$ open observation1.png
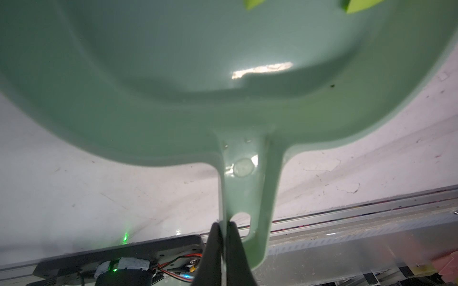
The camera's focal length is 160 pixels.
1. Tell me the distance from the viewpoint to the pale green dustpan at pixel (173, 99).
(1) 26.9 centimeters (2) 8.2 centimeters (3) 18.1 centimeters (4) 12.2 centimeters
(2) 8.2 centimeters
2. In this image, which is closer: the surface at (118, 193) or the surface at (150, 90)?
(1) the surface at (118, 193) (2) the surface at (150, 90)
(2) the surface at (150, 90)
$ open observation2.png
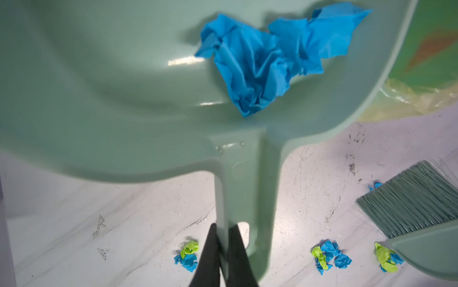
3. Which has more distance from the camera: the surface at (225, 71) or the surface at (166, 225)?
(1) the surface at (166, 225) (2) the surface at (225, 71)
(1) the surface at (166, 225)
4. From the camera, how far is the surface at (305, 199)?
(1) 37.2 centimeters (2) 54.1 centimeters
(1) 37.2 centimeters
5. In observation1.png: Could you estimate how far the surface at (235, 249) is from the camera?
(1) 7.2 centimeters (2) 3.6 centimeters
(1) 7.2 centimeters
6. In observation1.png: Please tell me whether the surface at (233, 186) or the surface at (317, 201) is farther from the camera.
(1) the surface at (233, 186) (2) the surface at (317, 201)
(2) the surface at (317, 201)
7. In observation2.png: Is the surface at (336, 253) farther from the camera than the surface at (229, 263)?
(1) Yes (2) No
(1) Yes
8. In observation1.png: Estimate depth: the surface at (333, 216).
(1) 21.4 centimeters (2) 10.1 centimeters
(1) 21.4 centimeters
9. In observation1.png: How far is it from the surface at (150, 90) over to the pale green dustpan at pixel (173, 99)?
1.2 centimeters
